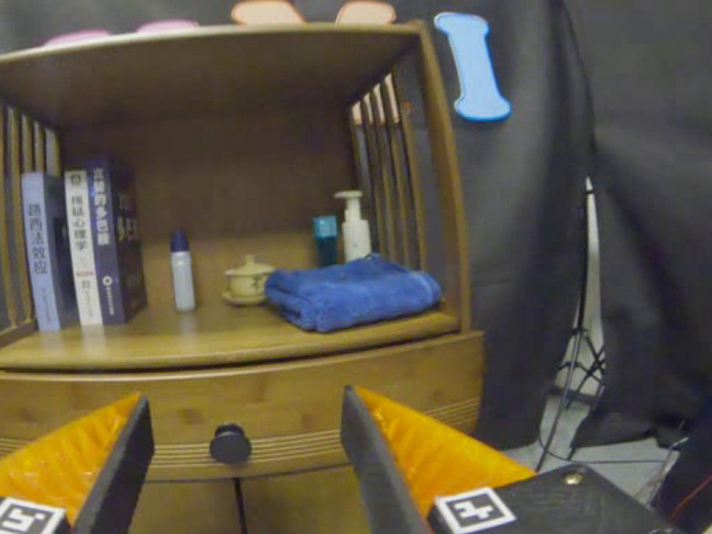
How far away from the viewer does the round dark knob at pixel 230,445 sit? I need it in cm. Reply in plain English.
The range from the camera to the round dark knob at pixel 230,445 is 36.0 cm.
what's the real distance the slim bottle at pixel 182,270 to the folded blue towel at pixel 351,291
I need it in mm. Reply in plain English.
The segment joining the slim bottle at pixel 182,270 and the folded blue towel at pixel 351,291 has a length of 294 mm.
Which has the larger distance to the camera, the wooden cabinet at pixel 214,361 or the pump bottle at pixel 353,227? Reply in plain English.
Seen from the camera, of the wooden cabinet at pixel 214,361 and the pump bottle at pixel 353,227 the further one is the pump bottle.
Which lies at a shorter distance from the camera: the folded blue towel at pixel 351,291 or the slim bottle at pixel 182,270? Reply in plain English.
Between the folded blue towel at pixel 351,291 and the slim bottle at pixel 182,270, the one that comes first in depth is the folded blue towel.
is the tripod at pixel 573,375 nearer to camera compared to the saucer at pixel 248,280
No.
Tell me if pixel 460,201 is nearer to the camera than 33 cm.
No.
